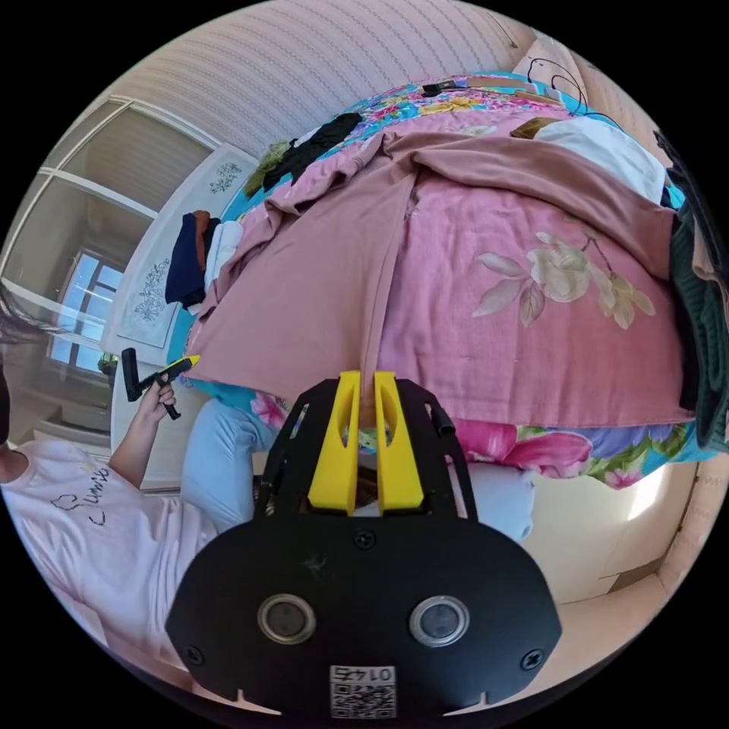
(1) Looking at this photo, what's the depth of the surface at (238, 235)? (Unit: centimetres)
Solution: roughly 63.4 centimetres
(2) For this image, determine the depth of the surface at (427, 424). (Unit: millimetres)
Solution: roughly 84 millimetres
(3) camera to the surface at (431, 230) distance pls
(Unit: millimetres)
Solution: roughly 234 millimetres
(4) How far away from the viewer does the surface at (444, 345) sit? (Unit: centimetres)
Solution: roughly 20.3 centimetres
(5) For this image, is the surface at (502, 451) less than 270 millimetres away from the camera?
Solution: yes
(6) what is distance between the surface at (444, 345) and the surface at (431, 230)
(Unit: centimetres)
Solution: roughly 16.1 centimetres
